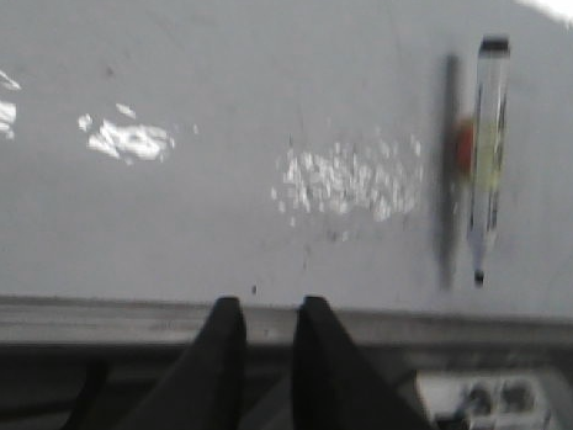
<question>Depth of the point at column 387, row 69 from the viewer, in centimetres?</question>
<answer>30 centimetres</answer>
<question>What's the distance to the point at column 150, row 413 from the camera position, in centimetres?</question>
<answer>8 centimetres</answer>
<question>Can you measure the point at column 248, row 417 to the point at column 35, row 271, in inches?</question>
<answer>7 inches</answer>
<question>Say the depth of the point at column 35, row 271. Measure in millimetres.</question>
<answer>234 millimetres</answer>
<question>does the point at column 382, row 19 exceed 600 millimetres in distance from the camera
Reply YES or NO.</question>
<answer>NO</answer>
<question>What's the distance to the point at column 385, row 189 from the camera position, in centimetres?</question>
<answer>32 centimetres</answer>
